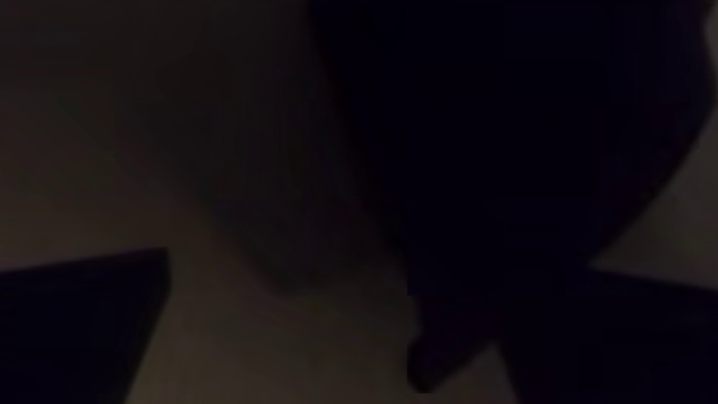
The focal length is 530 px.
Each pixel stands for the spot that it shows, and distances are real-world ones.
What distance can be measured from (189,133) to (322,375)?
0.419 feet

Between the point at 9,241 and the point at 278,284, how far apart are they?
0.13 m

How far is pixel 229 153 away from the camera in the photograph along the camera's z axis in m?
0.24

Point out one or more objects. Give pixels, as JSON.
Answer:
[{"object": "t-shirt", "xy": [525, 14]}]

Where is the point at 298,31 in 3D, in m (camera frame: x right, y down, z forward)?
(-0.031, -0.086, 0.256)

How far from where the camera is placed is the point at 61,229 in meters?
0.22

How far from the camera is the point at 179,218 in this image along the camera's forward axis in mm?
230

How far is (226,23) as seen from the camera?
9.82 inches

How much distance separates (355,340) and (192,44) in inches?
6.42

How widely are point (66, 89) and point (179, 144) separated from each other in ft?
0.22

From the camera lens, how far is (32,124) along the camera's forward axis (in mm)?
222

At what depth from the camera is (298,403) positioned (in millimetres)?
225

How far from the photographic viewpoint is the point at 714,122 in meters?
0.30

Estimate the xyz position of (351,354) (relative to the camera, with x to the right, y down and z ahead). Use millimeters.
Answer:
(-3, 70, 233)

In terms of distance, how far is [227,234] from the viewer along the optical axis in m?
0.23
